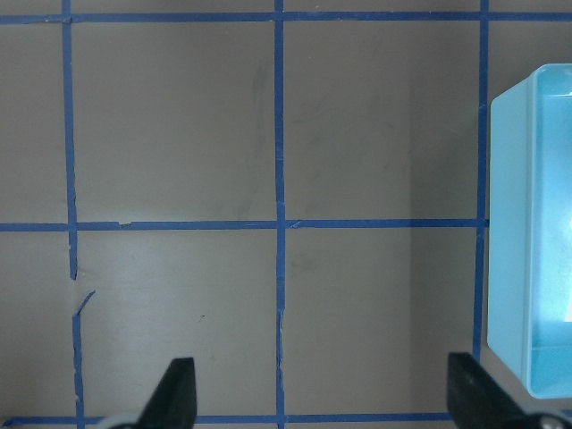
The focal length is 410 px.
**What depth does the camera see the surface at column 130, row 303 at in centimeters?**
49.4 centimeters

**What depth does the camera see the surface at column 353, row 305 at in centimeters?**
49.7 centimeters

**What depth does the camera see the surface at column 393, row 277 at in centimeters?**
49.5 centimeters

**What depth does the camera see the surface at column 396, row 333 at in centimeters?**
50.0 centimeters

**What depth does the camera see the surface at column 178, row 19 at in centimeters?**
47.0 centimeters

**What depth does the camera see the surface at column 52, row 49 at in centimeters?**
47.1 centimeters

